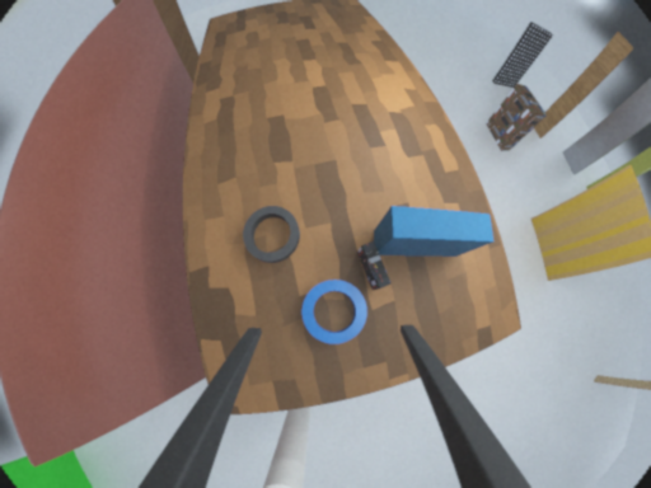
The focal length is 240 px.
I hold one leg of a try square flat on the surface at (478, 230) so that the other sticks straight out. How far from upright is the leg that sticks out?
approximately 0 degrees

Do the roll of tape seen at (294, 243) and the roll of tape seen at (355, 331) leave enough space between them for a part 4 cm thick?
yep

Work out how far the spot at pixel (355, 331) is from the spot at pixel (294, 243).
approximately 19 cm

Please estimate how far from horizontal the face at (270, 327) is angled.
approximately 0 degrees

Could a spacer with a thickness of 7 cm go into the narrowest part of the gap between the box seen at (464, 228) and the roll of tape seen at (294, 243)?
yep

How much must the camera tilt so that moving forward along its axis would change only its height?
approximately 13 degrees

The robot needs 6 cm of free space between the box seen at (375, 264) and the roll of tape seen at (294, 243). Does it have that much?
yep

